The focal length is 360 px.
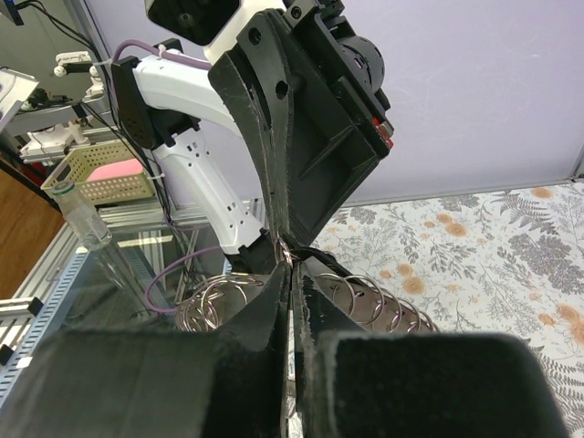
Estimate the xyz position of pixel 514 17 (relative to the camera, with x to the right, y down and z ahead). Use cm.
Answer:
(40.1, -37.6, 64.6)

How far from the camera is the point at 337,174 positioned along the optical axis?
0.632ft

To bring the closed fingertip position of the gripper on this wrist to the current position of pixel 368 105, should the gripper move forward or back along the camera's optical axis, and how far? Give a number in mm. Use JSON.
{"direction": "forward", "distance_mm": 51}

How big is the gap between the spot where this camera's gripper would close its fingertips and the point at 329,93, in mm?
98

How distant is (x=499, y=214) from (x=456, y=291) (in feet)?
0.80

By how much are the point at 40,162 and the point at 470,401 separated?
170.1 centimetres

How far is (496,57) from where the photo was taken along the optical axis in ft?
2.27

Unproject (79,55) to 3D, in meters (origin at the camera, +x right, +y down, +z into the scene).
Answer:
(-1.024, -0.799, 1.679)

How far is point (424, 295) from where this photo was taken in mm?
634

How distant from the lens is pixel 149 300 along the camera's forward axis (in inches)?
27.26

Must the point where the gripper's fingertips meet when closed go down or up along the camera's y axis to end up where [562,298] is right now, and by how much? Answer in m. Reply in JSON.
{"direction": "down", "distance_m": 0.109}

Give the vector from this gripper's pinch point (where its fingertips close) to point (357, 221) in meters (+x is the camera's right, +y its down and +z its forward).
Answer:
(0.139, -0.023, 0.652)

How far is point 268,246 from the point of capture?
0.58 m

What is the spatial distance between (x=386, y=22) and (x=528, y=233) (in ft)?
1.63

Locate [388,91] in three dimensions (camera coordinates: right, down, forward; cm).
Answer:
(19.2, -27.2, 73.6)

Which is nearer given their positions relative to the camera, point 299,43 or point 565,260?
point 299,43

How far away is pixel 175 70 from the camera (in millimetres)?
391

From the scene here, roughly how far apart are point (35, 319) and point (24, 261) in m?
1.61

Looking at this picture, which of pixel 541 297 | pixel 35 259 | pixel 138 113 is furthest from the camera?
pixel 35 259

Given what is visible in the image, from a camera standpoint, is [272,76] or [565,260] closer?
[272,76]

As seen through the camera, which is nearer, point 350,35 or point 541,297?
point 350,35

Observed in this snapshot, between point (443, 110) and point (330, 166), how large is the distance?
682 millimetres

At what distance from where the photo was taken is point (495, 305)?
0.60 metres

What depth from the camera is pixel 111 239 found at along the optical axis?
2.811 ft

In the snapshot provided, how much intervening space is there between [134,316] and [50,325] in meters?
0.17

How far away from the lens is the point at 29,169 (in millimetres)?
1413

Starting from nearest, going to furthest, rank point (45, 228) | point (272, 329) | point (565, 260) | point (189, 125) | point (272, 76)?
1. point (272, 329)
2. point (272, 76)
3. point (189, 125)
4. point (565, 260)
5. point (45, 228)
